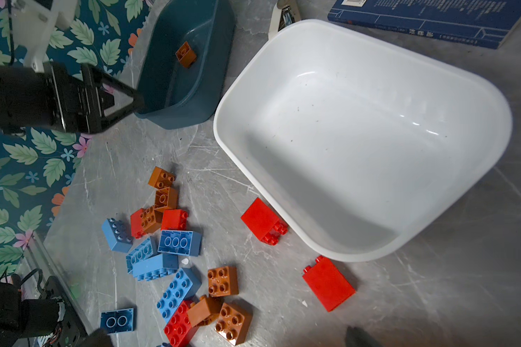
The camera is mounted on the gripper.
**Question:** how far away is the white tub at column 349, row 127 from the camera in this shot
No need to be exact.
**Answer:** Roughly 27 cm

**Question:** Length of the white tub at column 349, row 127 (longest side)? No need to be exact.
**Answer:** Roughly 24 cm

